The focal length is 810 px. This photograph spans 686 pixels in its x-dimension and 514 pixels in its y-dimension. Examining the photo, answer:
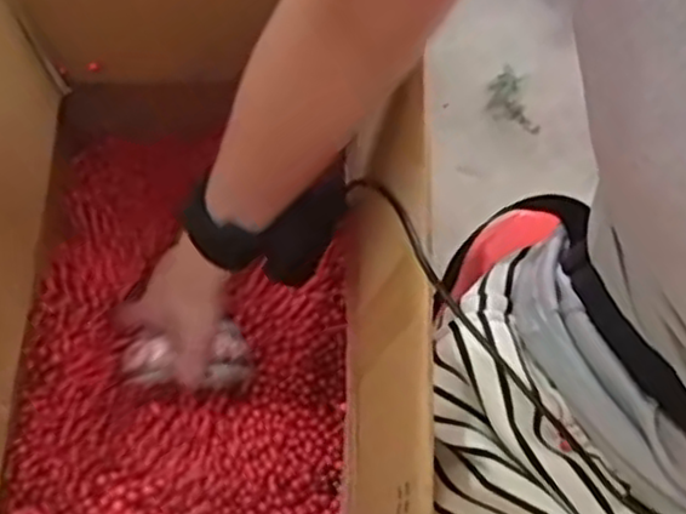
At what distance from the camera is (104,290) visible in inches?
23.11

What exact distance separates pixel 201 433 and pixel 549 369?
0.27 m

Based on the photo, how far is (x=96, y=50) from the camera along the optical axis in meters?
0.55

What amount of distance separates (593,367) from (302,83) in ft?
0.64

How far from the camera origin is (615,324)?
1.206 ft

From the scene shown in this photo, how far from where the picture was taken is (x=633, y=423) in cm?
35.9

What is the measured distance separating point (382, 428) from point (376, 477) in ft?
0.08

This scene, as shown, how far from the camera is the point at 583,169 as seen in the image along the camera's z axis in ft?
3.84

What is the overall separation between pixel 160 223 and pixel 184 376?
4.80 inches

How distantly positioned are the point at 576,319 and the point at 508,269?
70 mm

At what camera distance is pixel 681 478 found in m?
0.34

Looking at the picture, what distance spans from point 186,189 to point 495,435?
1.091 feet

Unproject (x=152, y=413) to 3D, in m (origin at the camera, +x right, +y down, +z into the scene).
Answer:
(-0.137, 0.115, 0.573)

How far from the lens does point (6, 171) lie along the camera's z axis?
0.50 metres

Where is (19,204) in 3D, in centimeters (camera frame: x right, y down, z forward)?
(-19.7, -2.9, 50.9)

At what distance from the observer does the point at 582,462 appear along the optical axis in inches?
15.01

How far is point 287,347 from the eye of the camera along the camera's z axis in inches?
23.12

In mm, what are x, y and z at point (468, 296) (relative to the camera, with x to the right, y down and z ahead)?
(68, 23, 435)
